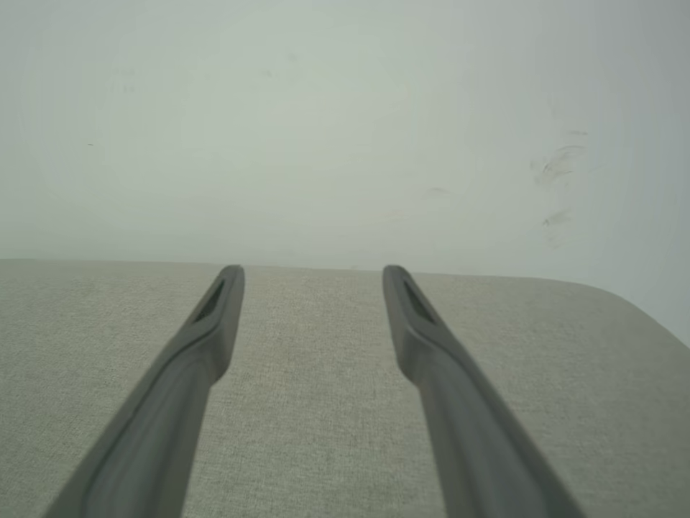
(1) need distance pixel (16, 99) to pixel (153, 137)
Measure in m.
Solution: It comes to 0.29 metres.
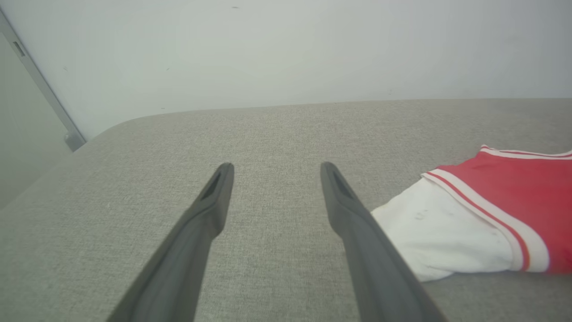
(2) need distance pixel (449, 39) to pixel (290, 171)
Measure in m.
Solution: It comes to 0.54 metres.
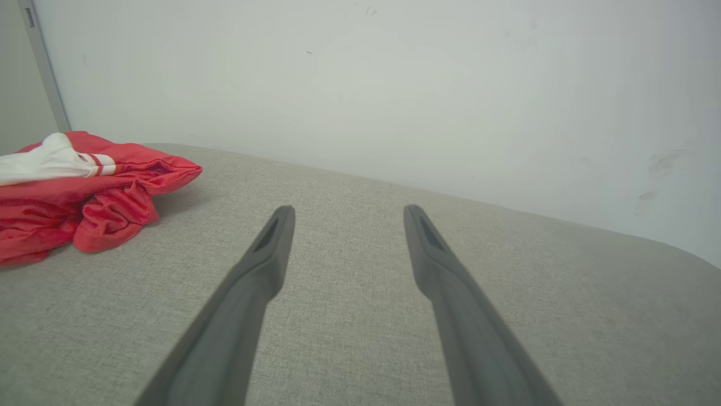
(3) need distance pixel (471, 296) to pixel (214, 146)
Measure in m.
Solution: It comes to 0.73 metres.
